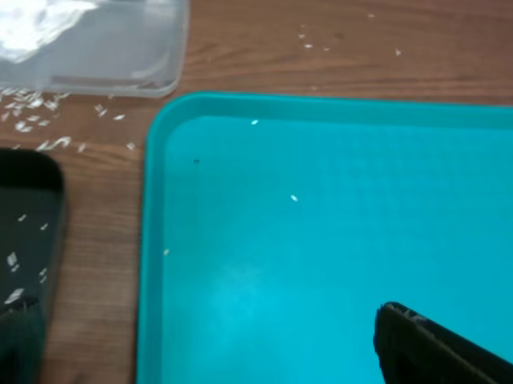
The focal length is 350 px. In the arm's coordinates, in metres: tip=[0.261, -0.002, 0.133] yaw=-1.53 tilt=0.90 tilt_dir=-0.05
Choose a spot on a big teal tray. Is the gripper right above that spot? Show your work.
Big teal tray: at (335, 206)
Where the gripper would land: (186, 338)
Gap right in the picture ≈ 0.112 m
Gap up in the picture ≈ 0.096 m
Picture right, in the arm's axes = (cos(yaw), sin(yaw)) = (cos(-1.53), sin(-1.53)) = (0.041, -0.999)
Picture up, in the arm's axes = (-sin(yaw), cos(yaw)) = (0.999, 0.041)
Move = gap right × picture right + gap up × picture up = 0.112 × (0.041, -0.999) + 0.096 × (0.999, 0.041) = (0.100, -0.108) m
Goal = tip + move = (0.261, -0.002) + (0.100, -0.108) = (0.361, -0.110) m
Length of the move = √(0.100² + (-0.108)²) = 0.147 m
Lined up (within 0.02 m)? 0.147 ≥ 0.02, so no
